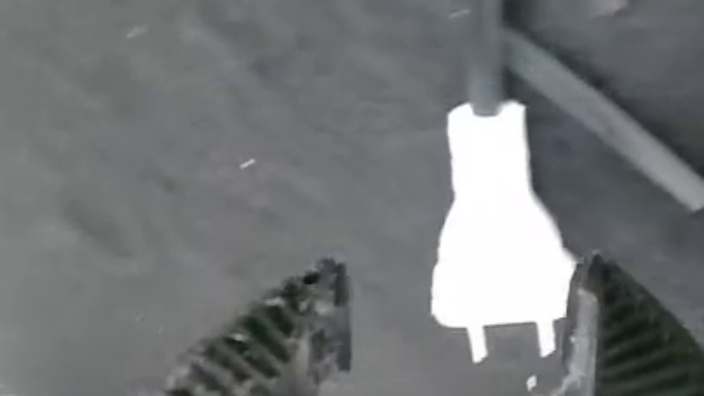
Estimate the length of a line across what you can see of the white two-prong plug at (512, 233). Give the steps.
Actual size ≈ 2.1 cm
Edge pixels: (444, 227), (562, 238)
Size in pixels = sqrt((562 - 444)^2 + (238 - 227)^2) = 119 px
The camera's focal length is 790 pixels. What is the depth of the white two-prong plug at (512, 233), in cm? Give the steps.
Distance from the camera = focal length * actual size / size in pixels = 790 * 2.1 / 119 = 13.9 cm
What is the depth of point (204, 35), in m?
0.128
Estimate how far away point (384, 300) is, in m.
0.160
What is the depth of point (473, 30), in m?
0.114
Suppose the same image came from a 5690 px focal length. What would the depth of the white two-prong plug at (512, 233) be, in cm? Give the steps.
Distance from the camera = focal length * actual size / size in pixels = 5690 * 2.1 / 119 = 100.4 cm
